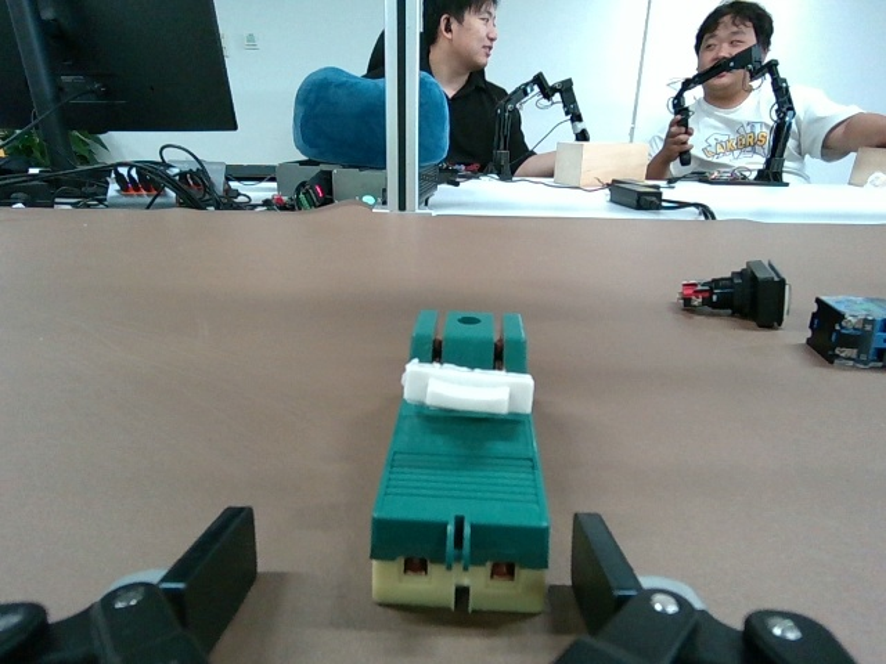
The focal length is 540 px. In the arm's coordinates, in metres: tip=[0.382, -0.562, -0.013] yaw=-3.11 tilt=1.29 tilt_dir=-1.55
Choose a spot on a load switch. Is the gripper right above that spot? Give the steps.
Load switch: at (460, 484)
Spot straight below the gripper: (413, 540)
Offset right in the image ≈ 0.013 m
Offset up in the image ≈ -0.015 m, after correcting for the viewing angle (in raw pixels, the point is above the landing spot)
Image right, in the arm's axes = (cos(yaw), sin(yaw)) = (cos(-3.11), sin(-3.11)) = (-1.000, -0.032)
Image up, in the arm's axes = (-sin(yaw), cos(yaw)) = (0.032, -1.000)
Move = offset right × image right + offset up × image up = 0.013 × (-1.000, -0.032) + (-0.015) × (0.032, -1.000) = (-0.013, 0.015) m
New position = tip + move = (0.382, -0.562) + (-0.013, 0.015) = (0.369, -0.547) m
Distance to move = √((-0.013)² + 0.015²) = 0.01985 m
Lined up (within 0.02 m)? 0.01985 < 0.02, so yes
